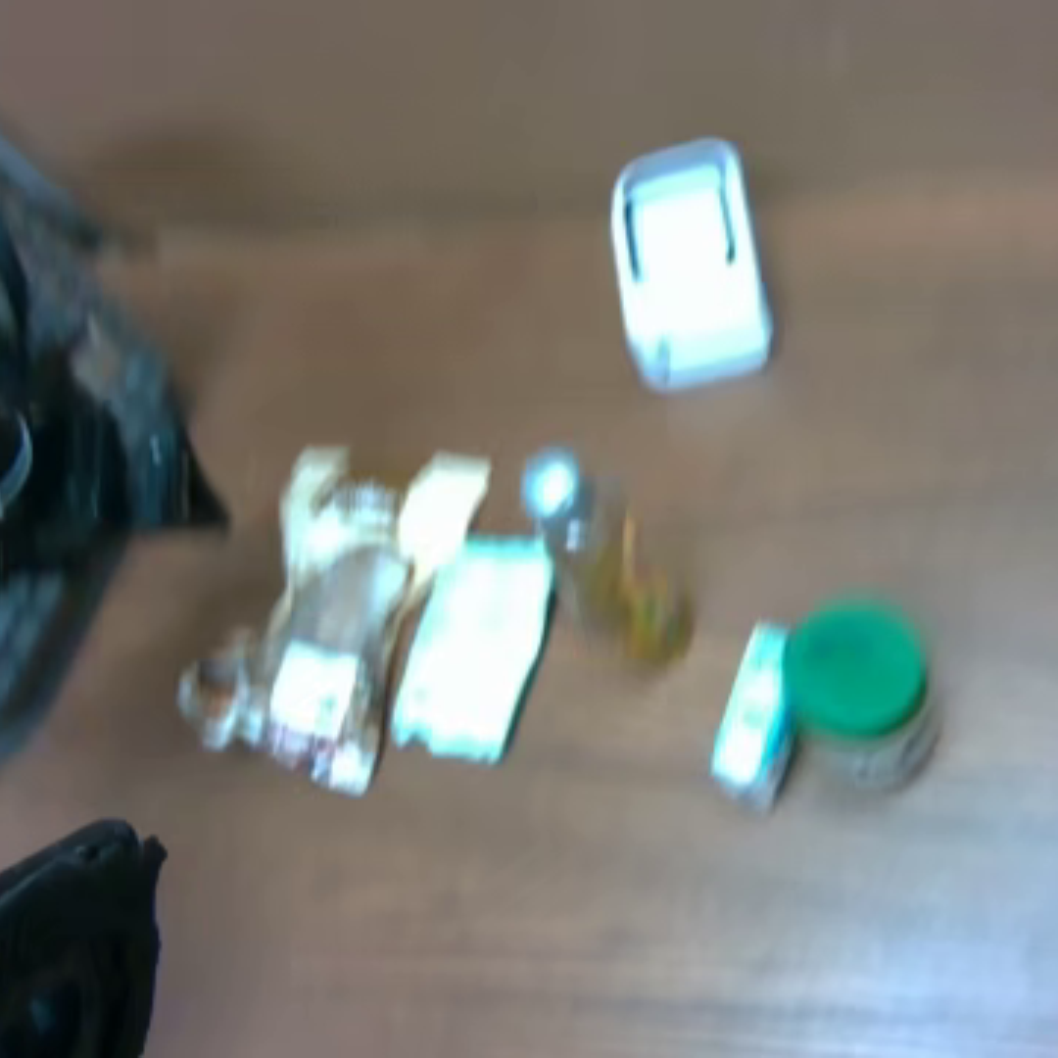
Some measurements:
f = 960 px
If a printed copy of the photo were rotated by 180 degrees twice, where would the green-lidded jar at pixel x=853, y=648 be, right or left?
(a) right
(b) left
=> (a)
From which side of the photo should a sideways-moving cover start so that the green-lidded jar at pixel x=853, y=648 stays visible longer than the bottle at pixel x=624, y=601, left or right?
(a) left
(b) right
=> (a)
